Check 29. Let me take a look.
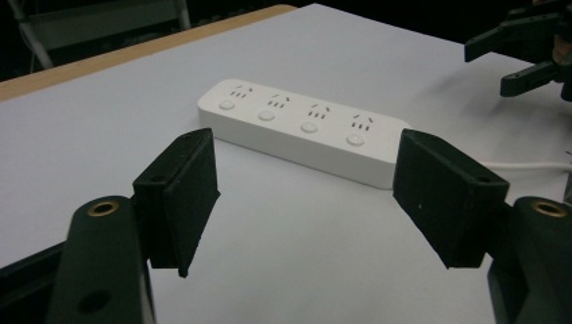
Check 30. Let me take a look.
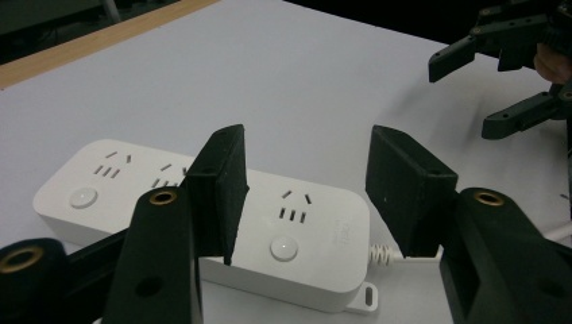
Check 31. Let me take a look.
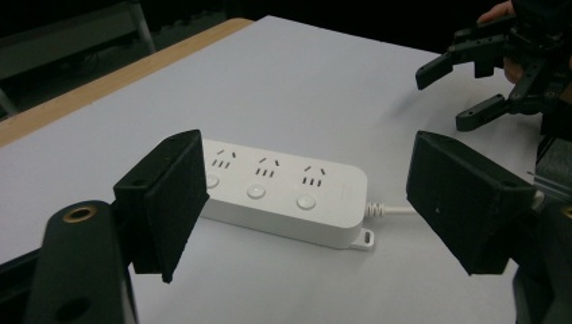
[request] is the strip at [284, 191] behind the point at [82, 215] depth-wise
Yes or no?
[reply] yes
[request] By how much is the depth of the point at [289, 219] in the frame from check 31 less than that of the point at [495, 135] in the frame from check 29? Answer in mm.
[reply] 89
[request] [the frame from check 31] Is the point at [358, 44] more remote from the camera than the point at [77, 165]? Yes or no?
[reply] yes
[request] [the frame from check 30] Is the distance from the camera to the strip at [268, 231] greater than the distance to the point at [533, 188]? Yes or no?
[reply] no
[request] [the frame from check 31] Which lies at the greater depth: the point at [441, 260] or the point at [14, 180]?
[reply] point at [14, 180]
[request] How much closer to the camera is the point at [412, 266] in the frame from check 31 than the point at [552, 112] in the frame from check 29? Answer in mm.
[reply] 127
